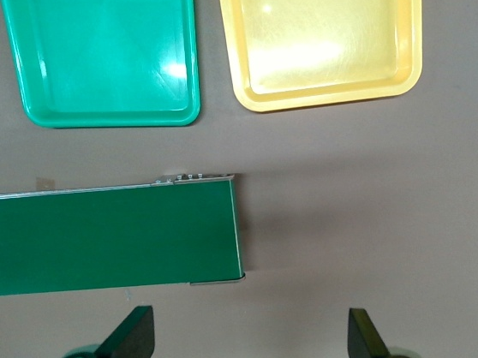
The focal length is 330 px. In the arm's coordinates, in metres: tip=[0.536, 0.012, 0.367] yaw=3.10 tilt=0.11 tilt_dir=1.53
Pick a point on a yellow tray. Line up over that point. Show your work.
Yellow tray: pixel (322, 39)
Spot straight below the gripper: (266, 181)
Error right in the picture ≈ 0.082 m
Error up in the picture ≈ 0.207 m
Picture right, in the arm's axes = (cos(yaw), sin(yaw)) = (cos(3.10), sin(3.10)) = (-0.999, 0.042)
Picture up, in the arm's axes = (-sin(yaw), cos(yaw)) = (-0.042, -0.999)
Move = error right · picture right + error up · picture up = 0.082 · (-0.999, 0.042) + 0.207 · (-0.042, -0.999) = (-0.091, -0.203) m
Goal = tip + move = (0.536, 0.012) + (-0.091, -0.203) = (0.445, -0.191) m
Length of the move = √((-0.091)² + (-0.203)²) = 0.222 m
Lined up before the move (within 0.02 m)? 0.222 ≥ 0.02, so no
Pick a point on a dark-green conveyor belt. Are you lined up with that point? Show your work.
Dark-green conveyor belt: pixel (111, 237)
Spot straight below the gripper: (266, 181)
Error right in the picture ≈ -0.222 m
Error up in the picture ≈ -0.068 m
Picture right, in the arm's axes = (cos(yaw), sin(yaw)) = (cos(3.10), sin(3.10)) = (-0.999, 0.042)
Picture up, in the arm's axes = (-sin(yaw), cos(yaw)) = (-0.042, -0.999)
Move = error right · picture right + error up · picture up = -0.222 · (-0.999, 0.042) + (-0.068) · (-0.042, -0.999) = (0.225, 0.059) m
Goal = tip + move = (0.536, 0.012) + (0.225, 0.059) = (0.761, 0.071) m
Length of the move = √(0.225² + 0.059²) = 0.233 m
Lined up (within 0.02 m)? 0.233 ≥ 0.02, so no
